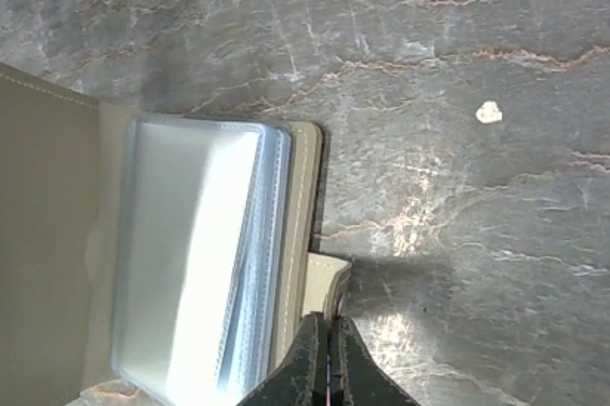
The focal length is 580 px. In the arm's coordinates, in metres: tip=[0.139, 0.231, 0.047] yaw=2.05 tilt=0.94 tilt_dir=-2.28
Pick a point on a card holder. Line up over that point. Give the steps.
Card holder: pixel (51, 156)
Where the gripper would land: (384, 314)
Offset right in the picture ≈ -0.080 m
Offset up in the picture ≈ 0.048 m
Picture right, in the arm's axes = (cos(yaw), sin(yaw)) = (cos(2.05), sin(2.05)) = (-0.461, 0.887)
Picture up, in the arm's axes = (-sin(yaw), cos(yaw)) = (-0.887, -0.461)
Move = offset right · picture right + offset up · picture up = -0.080 · (-0.461, 0.887) + 0.048 · (-0.887, -0.461) = (-0.006, -0.093) m
New position = tip + move = (0.139, 0.231) + (-0.006, -0.093) = (0.133, 0.138) m
Length of the move = √((-0.006)² + (-0.093)²) = 0.093 m
Lined up to begin with (within 0.02 m)? 0.093 ≥ 0.02, so no
